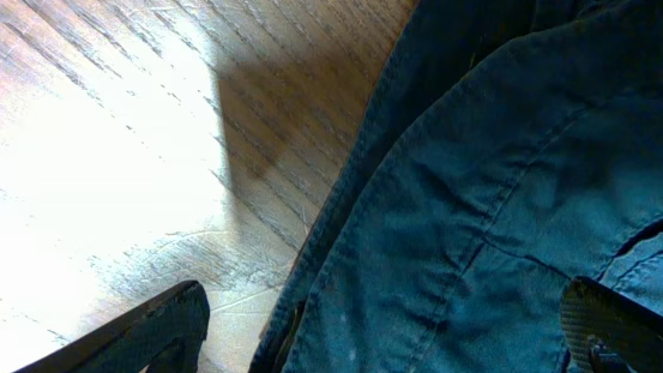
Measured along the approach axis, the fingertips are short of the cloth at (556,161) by 0.052 m.
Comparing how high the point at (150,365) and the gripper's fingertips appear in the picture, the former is lower.
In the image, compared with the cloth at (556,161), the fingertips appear lower.
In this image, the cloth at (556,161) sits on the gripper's right.
